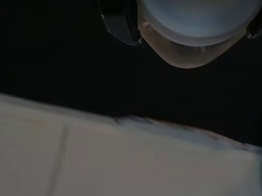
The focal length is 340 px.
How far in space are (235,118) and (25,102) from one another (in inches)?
15.01

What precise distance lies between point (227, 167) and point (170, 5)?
21.45 inches

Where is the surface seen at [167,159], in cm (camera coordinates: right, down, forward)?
(6.4, 10.7, 59.6)

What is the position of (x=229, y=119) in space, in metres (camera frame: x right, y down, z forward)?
(0.175, 0.037, 0.592)

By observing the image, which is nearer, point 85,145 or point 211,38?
point 211,38

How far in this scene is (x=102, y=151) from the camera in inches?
24.16

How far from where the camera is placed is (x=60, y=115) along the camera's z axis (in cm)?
62.6

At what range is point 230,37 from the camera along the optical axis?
91 millimetres

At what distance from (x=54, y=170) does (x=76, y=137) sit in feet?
0.227

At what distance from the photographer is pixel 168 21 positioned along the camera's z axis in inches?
3.44

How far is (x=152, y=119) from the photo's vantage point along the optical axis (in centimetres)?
60.3

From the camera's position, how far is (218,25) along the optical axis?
0.281ft

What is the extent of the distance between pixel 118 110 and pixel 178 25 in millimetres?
527

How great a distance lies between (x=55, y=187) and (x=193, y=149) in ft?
0.834

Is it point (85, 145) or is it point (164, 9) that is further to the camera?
point (85, 145)

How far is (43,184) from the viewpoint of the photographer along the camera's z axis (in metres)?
0.627

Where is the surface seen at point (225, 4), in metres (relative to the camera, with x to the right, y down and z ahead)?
(0.024, -0.024, 0.083)

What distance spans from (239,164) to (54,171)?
1.082 feet

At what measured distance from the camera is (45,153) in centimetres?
62.8

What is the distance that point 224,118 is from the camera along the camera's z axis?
0.592 meters
